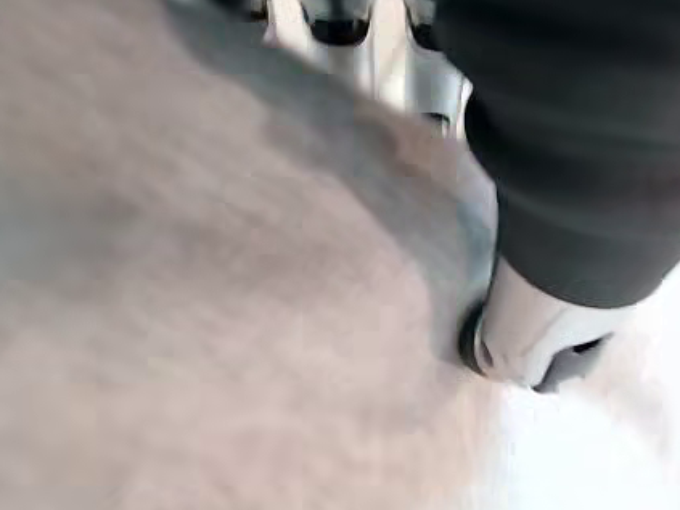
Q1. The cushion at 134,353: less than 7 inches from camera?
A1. yes

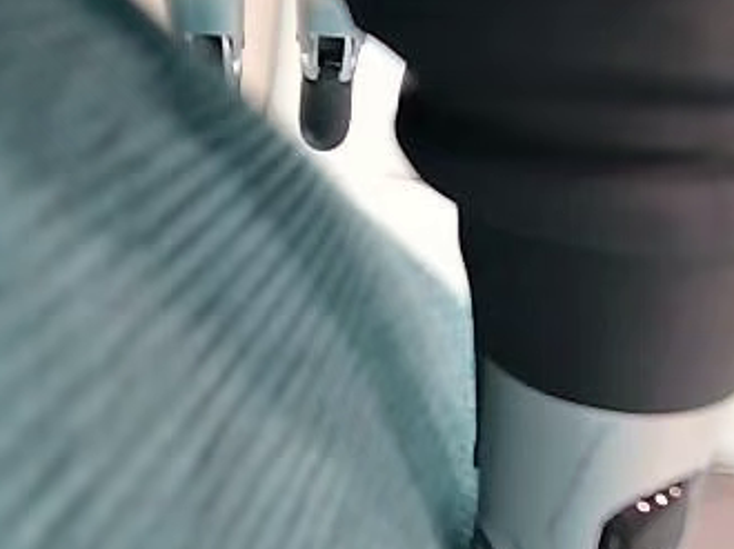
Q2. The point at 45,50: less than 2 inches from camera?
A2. no

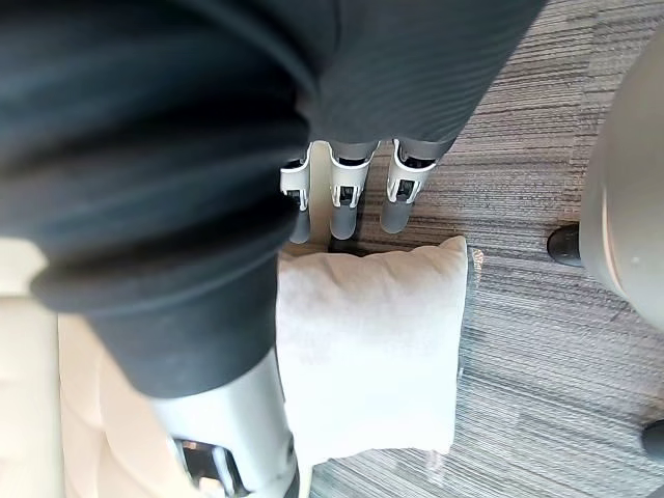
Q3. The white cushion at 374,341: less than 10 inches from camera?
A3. no

